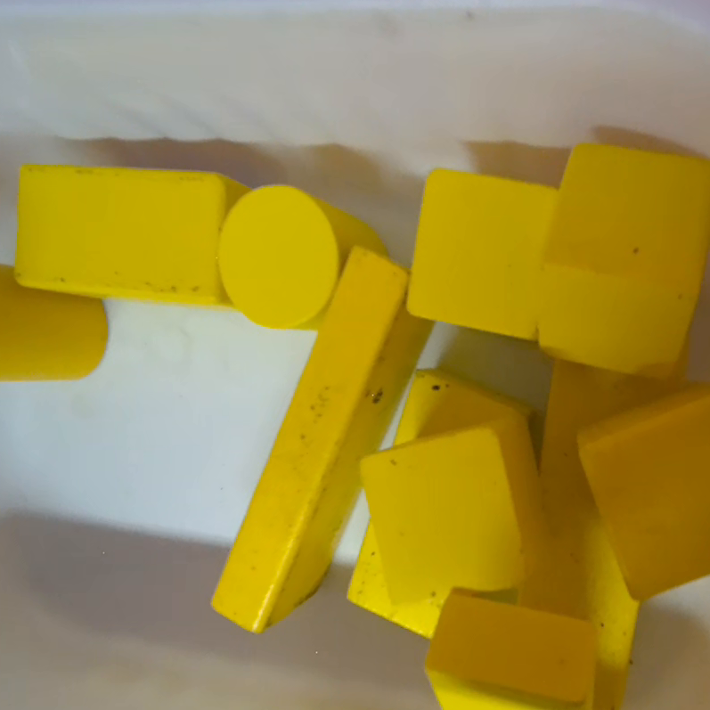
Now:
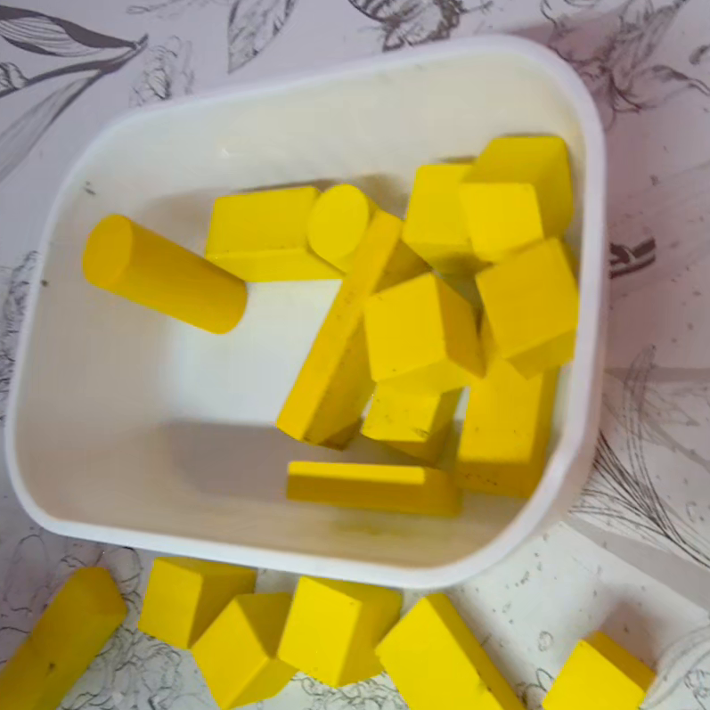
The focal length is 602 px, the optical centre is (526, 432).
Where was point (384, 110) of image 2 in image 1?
[371, 69]
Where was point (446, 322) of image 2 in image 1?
[521, 510]
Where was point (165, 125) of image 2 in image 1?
out of view
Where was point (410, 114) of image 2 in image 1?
[422, 80]
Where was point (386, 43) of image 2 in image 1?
out of view
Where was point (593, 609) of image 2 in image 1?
out of view
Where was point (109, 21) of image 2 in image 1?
out of view
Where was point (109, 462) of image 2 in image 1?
out of view
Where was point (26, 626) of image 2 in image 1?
out of view
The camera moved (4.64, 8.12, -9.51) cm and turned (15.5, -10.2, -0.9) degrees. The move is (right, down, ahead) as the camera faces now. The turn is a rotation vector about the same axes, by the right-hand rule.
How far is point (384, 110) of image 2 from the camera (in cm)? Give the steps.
In image 1: (371, 69)
Lens distortion: small, but non-square pixels can throw off triangulation
Depth by eye ~ 22.4 cm
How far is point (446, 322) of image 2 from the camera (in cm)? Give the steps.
In image 1: (521, 510)
Lens distortion: small, but non-square pixels can throw off triangulation
Depth by eye ~ 20.5 cm
